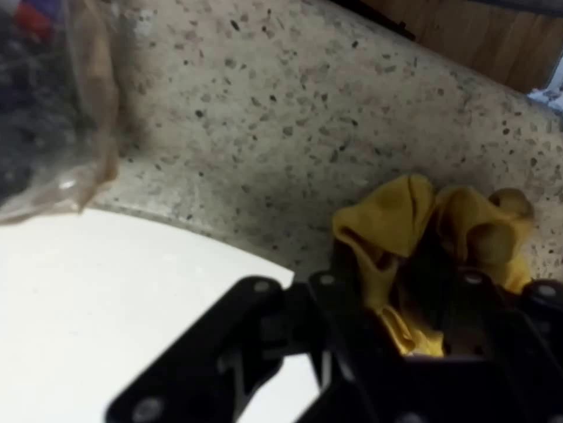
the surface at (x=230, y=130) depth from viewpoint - 15.6 cm
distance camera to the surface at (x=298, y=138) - 15.9 cm
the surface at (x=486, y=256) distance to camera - 14.7 cm
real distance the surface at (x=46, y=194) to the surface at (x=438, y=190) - 13.2 cm
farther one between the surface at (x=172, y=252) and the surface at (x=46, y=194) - the surface at (x=172, y=252)
